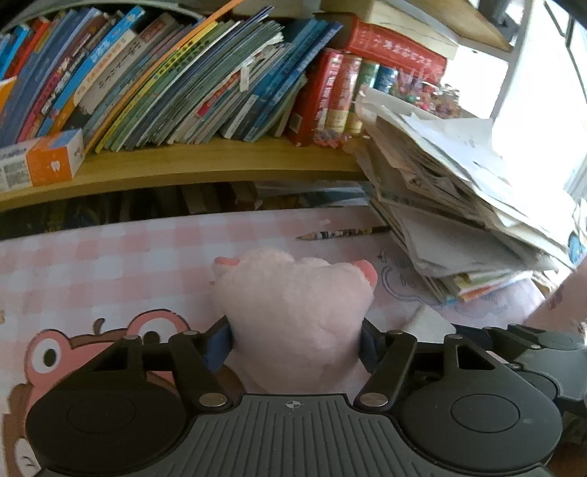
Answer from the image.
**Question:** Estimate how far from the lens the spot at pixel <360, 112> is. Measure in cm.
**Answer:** Looks like 31.3 centimeters.

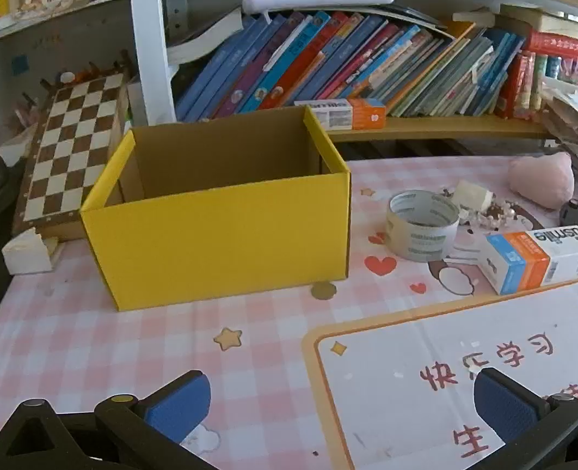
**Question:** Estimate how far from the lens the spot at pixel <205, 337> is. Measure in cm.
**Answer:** Looks like 35.3 centimeters.

